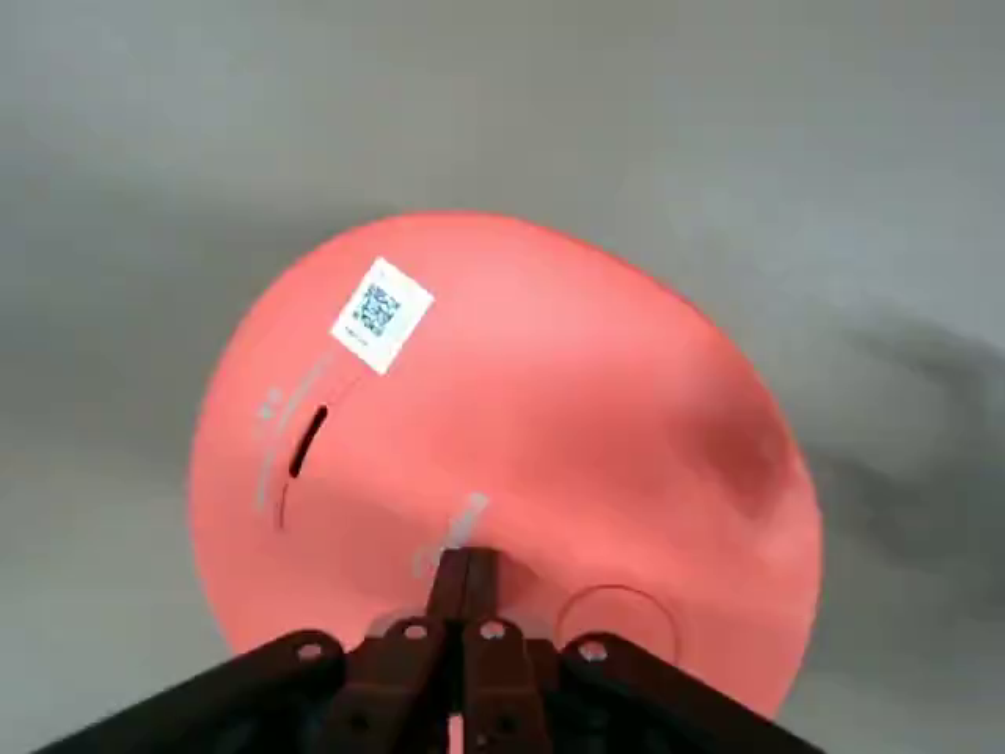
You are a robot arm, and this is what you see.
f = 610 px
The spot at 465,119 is 0mm above the floor.
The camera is 354mm above the floor.
